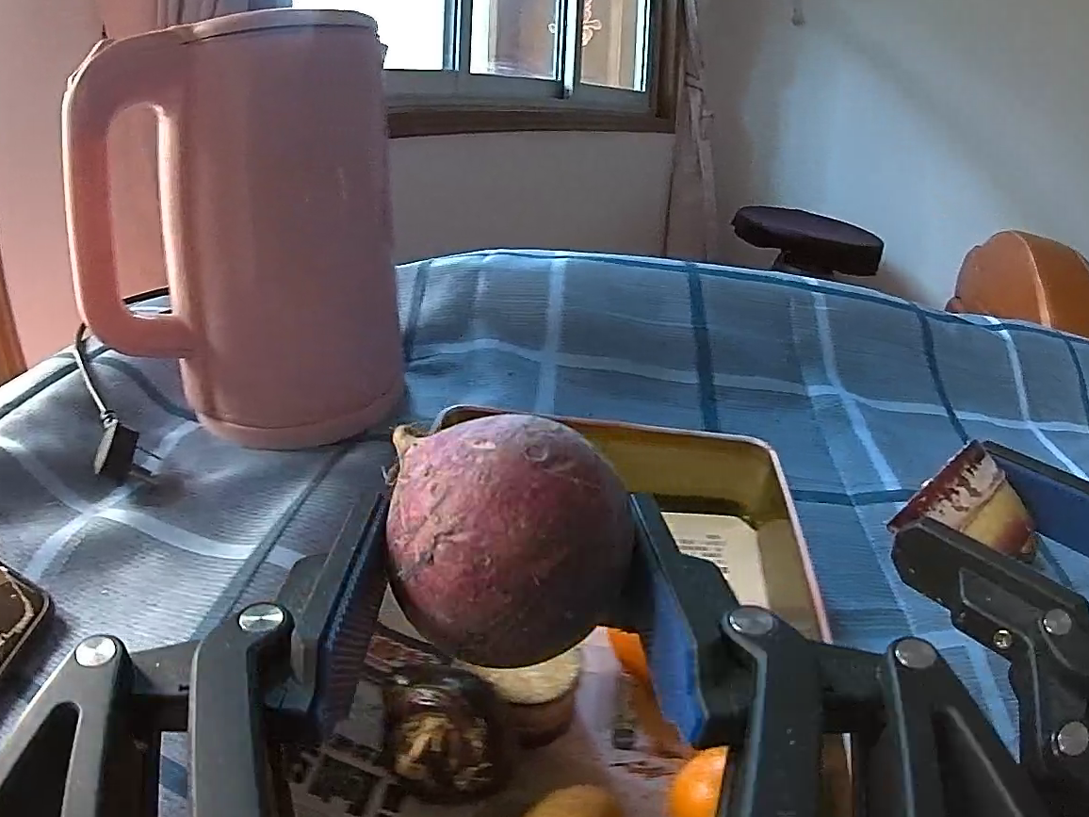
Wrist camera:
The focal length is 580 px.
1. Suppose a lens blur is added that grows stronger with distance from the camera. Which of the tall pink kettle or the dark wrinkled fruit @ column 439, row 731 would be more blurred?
The tall pink kettle
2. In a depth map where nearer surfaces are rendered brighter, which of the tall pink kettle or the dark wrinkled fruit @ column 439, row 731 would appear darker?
The tall pink kettle
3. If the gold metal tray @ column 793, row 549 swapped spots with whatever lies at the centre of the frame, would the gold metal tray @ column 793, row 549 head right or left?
Left
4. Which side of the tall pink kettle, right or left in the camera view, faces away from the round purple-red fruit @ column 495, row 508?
Left
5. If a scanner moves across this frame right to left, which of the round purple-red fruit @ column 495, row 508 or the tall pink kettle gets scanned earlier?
The round purple-red fruit
